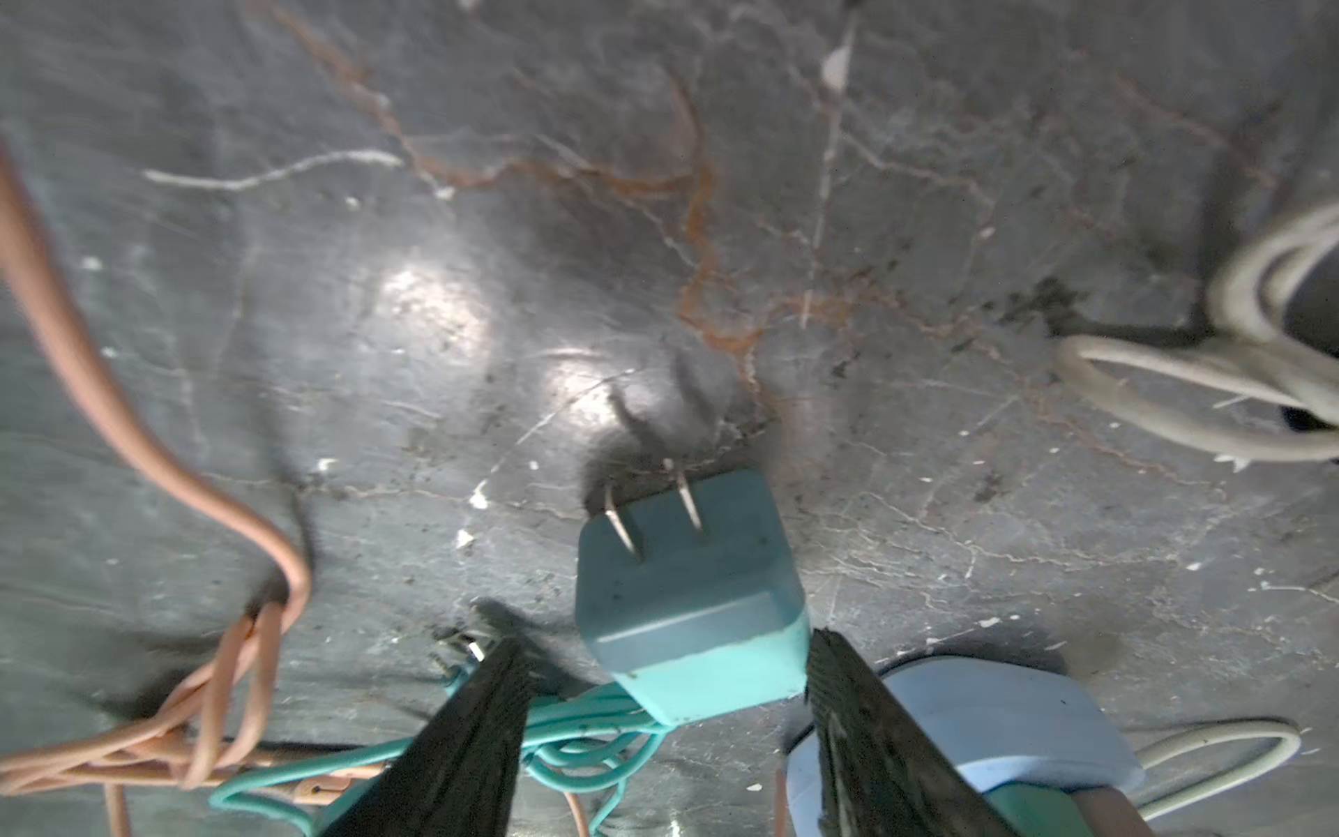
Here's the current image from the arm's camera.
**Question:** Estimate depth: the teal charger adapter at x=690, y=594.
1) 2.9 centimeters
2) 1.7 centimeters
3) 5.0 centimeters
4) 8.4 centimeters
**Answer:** 4

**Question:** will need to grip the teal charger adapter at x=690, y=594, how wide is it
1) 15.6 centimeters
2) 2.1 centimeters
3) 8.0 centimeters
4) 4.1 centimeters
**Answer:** 4

